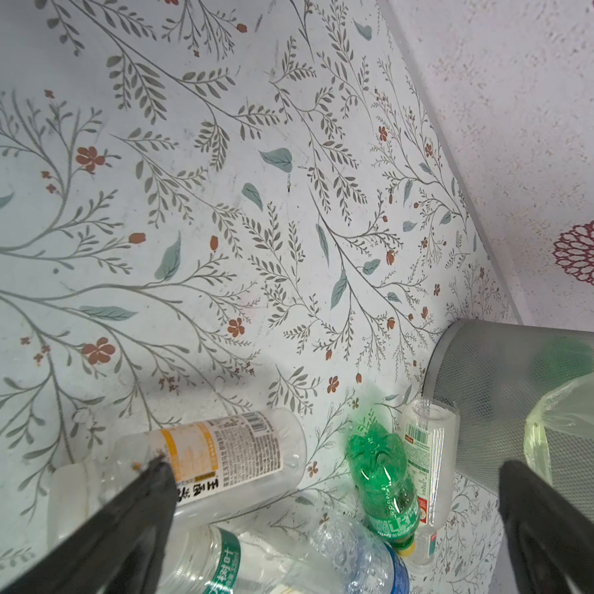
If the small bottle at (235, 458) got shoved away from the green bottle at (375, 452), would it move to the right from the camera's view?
no

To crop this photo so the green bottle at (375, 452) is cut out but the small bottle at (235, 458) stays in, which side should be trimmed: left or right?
right

